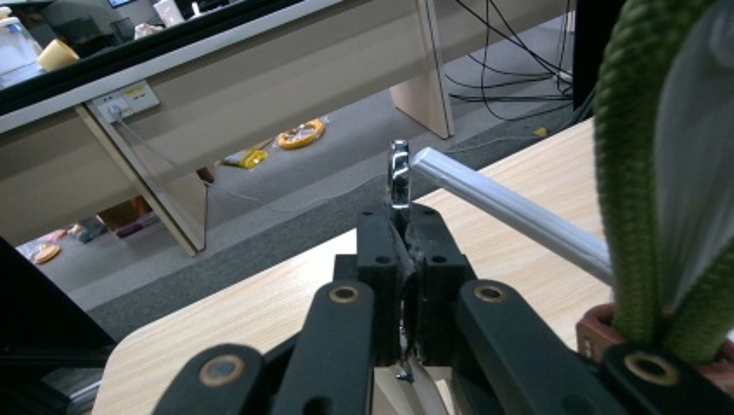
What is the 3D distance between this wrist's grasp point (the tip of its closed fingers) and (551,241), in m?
0.043

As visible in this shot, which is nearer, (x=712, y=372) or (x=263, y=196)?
(x=712, y=372)

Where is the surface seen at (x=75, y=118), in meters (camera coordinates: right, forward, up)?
(-0.980, 1.250, 0.301)

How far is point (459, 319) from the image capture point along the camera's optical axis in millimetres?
71

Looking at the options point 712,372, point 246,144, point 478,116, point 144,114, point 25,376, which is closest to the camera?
point 712,372

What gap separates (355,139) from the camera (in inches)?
82.69

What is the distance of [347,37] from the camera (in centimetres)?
138.3

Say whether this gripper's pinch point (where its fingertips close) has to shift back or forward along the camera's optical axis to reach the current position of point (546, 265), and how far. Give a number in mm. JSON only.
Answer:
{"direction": "forward", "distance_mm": 144}

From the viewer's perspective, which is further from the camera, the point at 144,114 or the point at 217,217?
the point at 217,217

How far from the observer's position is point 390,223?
0.097 metres

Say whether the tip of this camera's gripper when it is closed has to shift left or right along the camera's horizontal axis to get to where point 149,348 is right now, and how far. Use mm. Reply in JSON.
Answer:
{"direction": "left", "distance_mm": 184}

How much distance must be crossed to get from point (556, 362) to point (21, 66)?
225.3 cm

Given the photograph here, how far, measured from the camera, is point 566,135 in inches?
14.32

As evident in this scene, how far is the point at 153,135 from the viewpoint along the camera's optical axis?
135.3cm

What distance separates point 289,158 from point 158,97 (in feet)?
2.924

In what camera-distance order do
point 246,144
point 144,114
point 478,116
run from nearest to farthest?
1. point 144,114
2. point 246,144
3. point 478,116

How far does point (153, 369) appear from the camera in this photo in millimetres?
280

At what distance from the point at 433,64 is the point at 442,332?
63.30 inches

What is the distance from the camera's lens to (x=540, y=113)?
1.650m

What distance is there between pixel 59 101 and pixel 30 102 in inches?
3.43

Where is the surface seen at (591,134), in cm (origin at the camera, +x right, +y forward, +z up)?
(21.2, 35.3, 7.0)

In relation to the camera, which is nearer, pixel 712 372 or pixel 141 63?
pixel 712 372

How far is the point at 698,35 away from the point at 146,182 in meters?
1.635

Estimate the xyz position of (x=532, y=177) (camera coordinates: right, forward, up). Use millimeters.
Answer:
(147, 333, 27)

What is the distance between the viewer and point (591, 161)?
0.322 metres

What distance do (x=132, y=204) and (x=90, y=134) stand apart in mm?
795

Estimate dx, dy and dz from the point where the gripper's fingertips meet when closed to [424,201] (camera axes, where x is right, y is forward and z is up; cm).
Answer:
(4.4, 23.7, 1.3)
